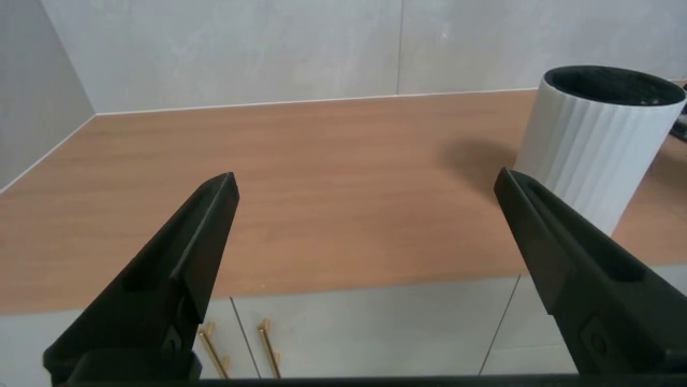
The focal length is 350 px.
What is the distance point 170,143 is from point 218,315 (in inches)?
17.35

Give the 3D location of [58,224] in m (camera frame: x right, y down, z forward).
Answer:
(-0.435, 0.043, 0.534)

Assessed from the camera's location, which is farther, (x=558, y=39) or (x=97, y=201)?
(x=558, y=39)

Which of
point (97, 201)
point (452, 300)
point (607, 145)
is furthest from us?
point (97, 201)

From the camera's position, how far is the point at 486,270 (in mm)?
432

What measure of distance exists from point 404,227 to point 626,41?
808 millimetres

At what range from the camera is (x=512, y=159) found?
0.625m

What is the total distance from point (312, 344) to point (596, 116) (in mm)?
438

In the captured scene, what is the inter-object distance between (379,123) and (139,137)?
0.519 m

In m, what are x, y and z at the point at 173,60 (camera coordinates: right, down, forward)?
(-0.382, -0.306, 0.792)

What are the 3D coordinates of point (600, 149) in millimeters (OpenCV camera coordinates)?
(268, -48, 362)

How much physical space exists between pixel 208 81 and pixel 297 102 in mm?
213

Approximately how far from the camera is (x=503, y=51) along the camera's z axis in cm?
83.0

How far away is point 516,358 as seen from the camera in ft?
2.014

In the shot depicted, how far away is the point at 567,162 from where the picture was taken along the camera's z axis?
389 mm

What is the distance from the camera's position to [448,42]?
809mm

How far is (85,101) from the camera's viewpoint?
2.698 feet

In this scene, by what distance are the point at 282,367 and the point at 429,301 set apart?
0.831ft

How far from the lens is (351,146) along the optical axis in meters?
0.682

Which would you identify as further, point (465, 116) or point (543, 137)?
point (465, 116)

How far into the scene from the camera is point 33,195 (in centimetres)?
59.7

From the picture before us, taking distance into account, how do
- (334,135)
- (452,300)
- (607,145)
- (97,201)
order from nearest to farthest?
(607,145) < (452,300) < (97,201) < (334,135)

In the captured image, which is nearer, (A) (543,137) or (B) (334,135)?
(A) (543,137)
